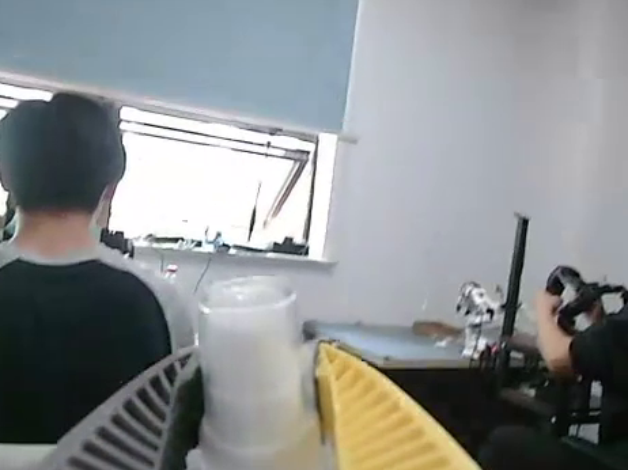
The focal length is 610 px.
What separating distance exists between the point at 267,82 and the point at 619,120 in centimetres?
152.5

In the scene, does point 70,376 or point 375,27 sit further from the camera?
point 375,27

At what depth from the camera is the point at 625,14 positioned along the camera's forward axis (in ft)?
8.693

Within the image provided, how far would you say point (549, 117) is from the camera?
2.806 metres

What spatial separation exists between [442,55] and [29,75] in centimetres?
160.4

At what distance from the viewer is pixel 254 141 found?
7.486 ft

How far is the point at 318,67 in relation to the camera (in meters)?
2.222

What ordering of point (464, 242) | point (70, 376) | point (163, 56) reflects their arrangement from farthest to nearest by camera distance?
point (464, 242) > point (163, 56) > point (70, 376)

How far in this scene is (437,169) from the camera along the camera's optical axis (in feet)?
8.560

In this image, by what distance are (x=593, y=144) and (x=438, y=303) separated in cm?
94.9

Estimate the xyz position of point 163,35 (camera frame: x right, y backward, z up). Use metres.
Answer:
(-0.484, -1.952, 0.642)

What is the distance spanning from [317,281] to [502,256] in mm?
917

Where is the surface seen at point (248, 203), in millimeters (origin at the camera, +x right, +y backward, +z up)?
(-248, -2293, 120)

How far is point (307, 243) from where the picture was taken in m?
2.389

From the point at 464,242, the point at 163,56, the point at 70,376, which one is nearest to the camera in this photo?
the point at 70,376

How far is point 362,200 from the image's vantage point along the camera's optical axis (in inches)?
96.93

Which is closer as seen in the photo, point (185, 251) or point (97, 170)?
point (97, 170)

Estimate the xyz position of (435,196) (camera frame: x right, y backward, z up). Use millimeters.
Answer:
(511, -2618, 163)

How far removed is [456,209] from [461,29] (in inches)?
29.59

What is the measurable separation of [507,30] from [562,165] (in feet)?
2.073

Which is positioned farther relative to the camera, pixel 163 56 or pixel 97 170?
pixel 163 56

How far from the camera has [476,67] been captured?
2647mm

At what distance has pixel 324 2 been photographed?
2.201 m
